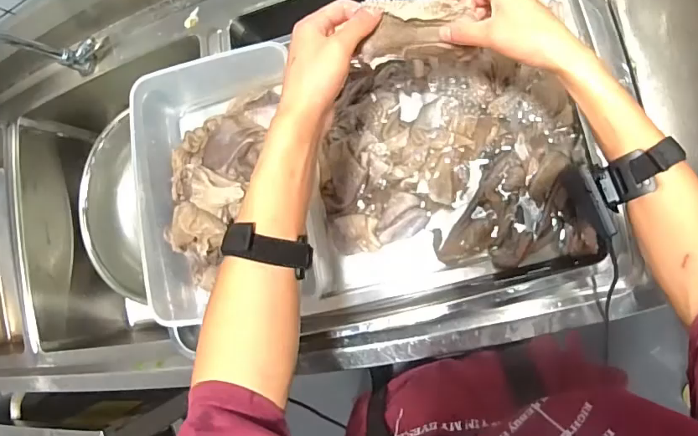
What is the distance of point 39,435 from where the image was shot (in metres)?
0.860

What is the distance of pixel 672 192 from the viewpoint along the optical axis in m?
0.343

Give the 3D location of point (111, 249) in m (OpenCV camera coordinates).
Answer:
(-0.477, 0.065, 0.955)

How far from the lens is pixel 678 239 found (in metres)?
0.339

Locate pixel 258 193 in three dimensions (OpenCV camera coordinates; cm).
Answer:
(-7.0, -1.9, 39.5)

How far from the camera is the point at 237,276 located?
14.88 inches

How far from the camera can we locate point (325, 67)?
0.402 m

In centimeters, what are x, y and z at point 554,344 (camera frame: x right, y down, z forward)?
(22.8, 14.5, 53.6)

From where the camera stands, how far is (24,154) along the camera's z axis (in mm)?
839

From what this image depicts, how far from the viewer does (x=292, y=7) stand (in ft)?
2.328

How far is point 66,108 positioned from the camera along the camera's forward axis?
94.7 cm

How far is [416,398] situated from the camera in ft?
1.630
